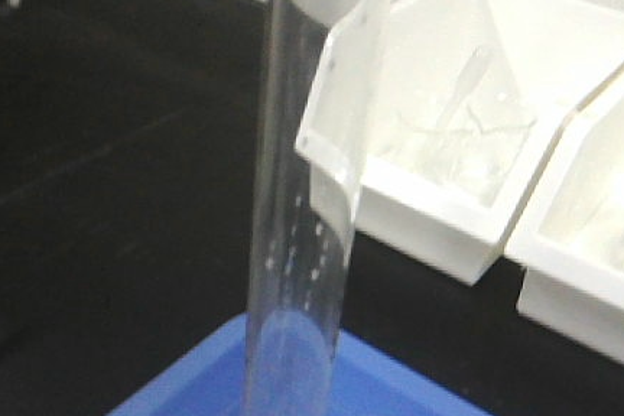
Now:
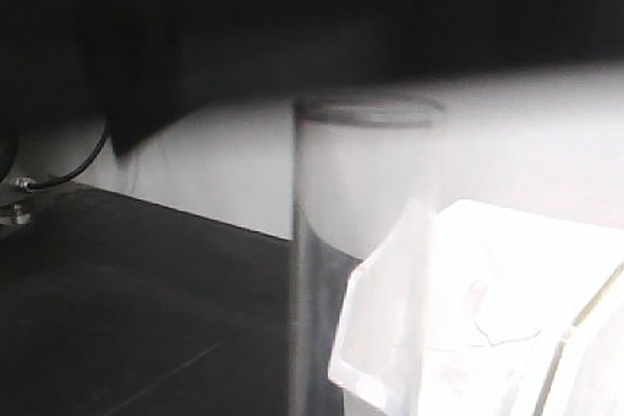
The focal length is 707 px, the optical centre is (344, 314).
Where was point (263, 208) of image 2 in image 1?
out of view
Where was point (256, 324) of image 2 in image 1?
[227, 92]
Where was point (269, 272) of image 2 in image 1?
[245, 36]
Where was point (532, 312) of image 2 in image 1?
[528, 104]
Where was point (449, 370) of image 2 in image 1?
[432, 158]
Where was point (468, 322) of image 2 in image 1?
[458, 109]
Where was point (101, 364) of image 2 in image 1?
[55, 118]
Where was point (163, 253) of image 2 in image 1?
[127, 2]
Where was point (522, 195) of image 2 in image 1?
out of view
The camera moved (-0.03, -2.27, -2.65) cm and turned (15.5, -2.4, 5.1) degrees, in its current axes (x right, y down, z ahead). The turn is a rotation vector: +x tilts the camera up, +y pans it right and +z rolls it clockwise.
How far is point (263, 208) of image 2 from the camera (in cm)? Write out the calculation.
Match in image 1: out of view, so can't triangulate
Estimated depth: about 84.0 cm
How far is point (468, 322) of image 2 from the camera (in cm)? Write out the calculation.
Match in image 1: (458, 109)
Lens distortion: small
With the camera's turn undone = (458, 109) rotated by (-15.5, 2.4, -5.1) degrees = (474, 295)
Parallax in y = 295 - 322 = -27 px
Pixels from centre = 295 - 314 = -19 px
Depth = (focal length * move down - pixels from centre * move ahead) / parallax = (707 * (-2.27) - (-19) * (-2.65)) / (-27) = (-1604.89 - 50.35) / (-27) = -1655.24 / (-27) = 61.3 cm
